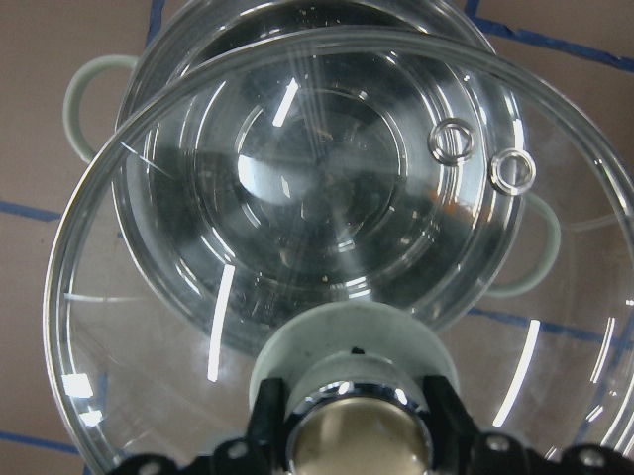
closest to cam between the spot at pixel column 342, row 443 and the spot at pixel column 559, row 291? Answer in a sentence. The spot at pixel column 342, row 443 is in front.
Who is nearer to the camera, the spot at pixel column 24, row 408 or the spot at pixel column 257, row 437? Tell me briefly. Should be the spot at pixel column 257, row 437.
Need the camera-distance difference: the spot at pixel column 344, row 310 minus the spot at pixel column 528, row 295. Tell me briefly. Approximately -27.2 centimetres.
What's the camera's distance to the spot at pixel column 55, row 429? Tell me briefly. Depth: 45.7 centimetres.
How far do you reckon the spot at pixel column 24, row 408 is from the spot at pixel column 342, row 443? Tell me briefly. Just about 45.5 centimetres.
